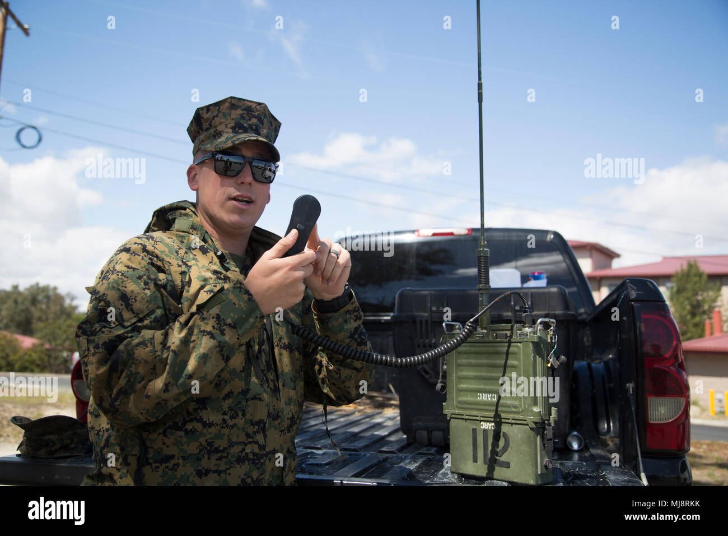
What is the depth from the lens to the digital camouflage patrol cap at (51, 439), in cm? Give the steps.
Opposite edges: (16, 449), (91, 448)
True size parallel to the image plane ≈ 36.3 cm
Size in pixels = √((91 − 16)² + (449 − 448)²) = 75 px
Focal length ≈ 540 px
Depth = focal length × true size ÷ size in pixels = 540 × 36.3 ÷ 75 = 261.4 cm
